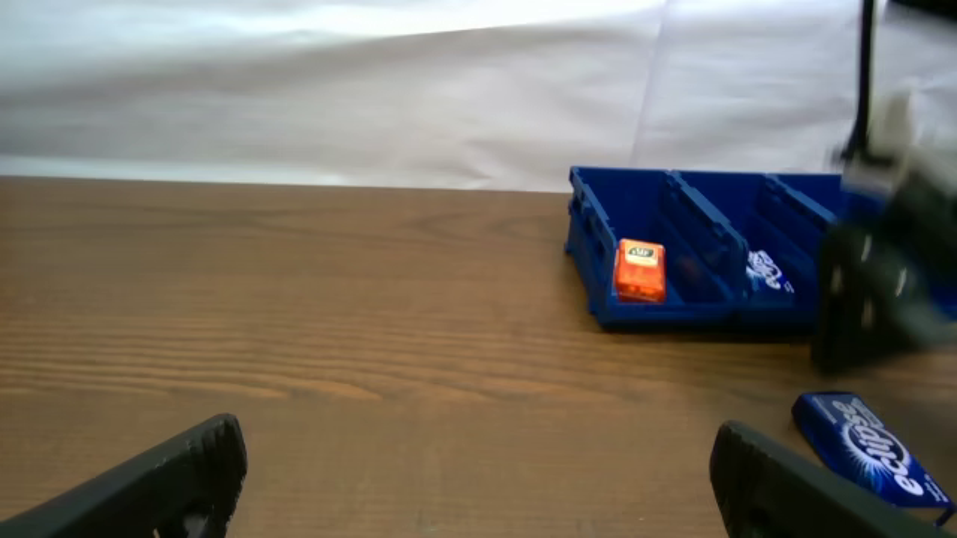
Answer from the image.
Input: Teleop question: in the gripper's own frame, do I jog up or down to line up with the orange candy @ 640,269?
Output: In the tool frame, the vertical direction toward the orange candy @ 640,269 is down.
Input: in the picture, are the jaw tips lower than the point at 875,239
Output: Yes.
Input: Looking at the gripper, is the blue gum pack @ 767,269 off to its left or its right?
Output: Pretty sure it's right.
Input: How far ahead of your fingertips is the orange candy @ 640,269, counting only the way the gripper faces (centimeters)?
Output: About 28.4 centimeters along the axis.
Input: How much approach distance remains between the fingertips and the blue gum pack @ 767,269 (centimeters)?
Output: 31.7 centimeters forward.
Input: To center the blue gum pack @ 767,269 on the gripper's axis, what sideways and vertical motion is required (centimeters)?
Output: It's 23.9 centimeters right and 11.1 centimeters down in the gripper's frame.
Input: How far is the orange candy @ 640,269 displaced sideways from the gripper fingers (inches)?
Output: For the orange candy @ 640,269: 4.7 inches right.
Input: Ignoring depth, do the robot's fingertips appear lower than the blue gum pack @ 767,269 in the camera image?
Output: Yes.
